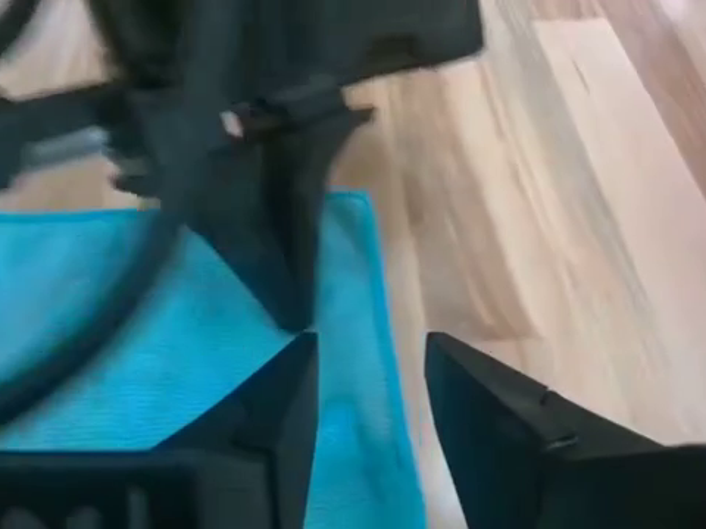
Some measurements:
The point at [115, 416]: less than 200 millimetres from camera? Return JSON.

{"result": true}

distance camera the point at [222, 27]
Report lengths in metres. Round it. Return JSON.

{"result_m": 0.11}

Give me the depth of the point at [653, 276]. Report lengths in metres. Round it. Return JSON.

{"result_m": 0.20}

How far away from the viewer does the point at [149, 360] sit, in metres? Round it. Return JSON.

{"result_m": 0.17}

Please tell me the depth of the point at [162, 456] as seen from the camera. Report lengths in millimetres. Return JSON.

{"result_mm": 34}

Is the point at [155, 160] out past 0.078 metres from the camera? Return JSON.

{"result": true}

